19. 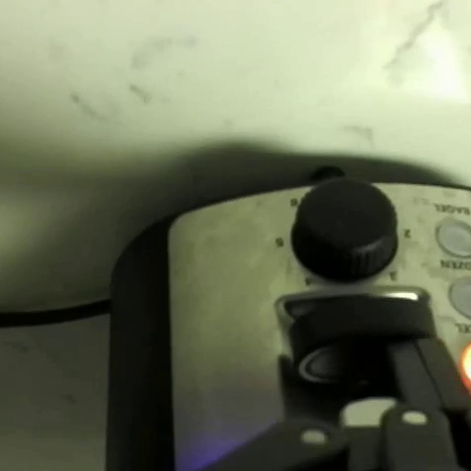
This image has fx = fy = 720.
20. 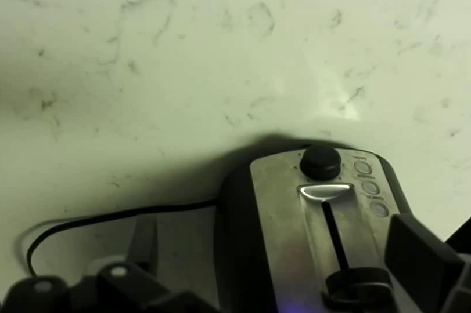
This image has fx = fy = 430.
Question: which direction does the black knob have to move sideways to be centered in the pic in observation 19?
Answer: left

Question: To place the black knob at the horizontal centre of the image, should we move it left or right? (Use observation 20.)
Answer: left

